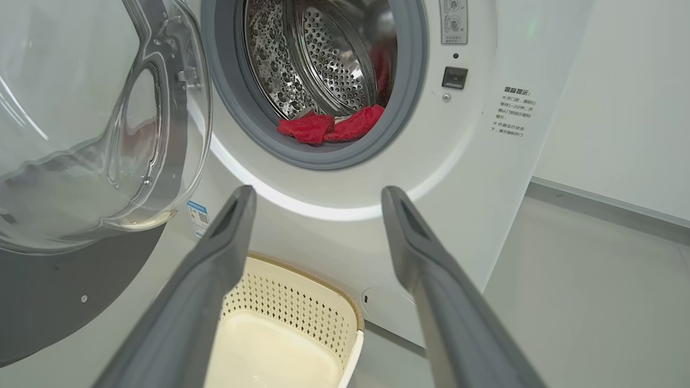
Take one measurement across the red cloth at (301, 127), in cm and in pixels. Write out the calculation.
True size ≈ 8.0 cm
Edge pixels: (279, 124), (329, 131)
Apparent size = √((329 - 279)² + (131 - 124)²) = 50 px
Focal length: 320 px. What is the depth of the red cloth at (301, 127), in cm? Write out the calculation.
Depth = focal length · true size / apparent size = 320 · 8.0 / 50 = 51.2 cm
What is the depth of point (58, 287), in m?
0.263
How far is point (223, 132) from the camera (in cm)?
53.2
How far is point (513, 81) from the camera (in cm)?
27.5
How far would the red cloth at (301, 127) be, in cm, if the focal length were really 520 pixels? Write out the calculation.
Depth = focal length · true size / apparent size = 520 · 8.0 / 50 = 83.2 cm
